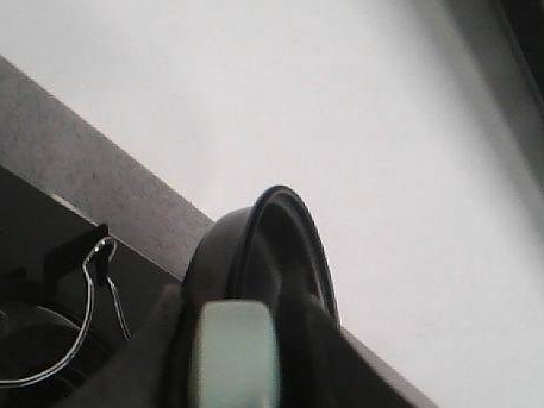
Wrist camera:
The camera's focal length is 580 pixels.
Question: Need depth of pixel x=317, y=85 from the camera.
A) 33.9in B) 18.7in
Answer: B)

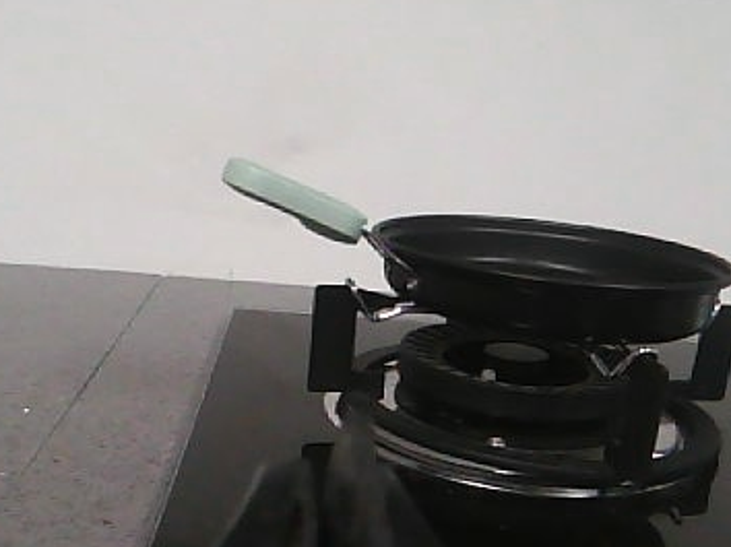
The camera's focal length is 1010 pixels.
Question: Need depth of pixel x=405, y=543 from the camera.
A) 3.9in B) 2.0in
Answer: A)

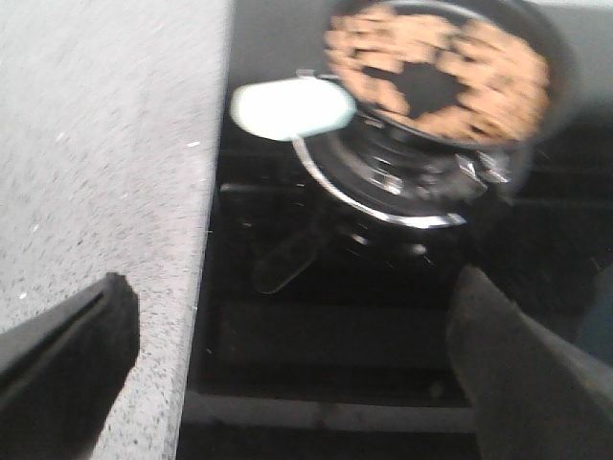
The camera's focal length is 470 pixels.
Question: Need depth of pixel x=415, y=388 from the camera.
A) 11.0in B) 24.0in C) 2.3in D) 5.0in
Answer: A)

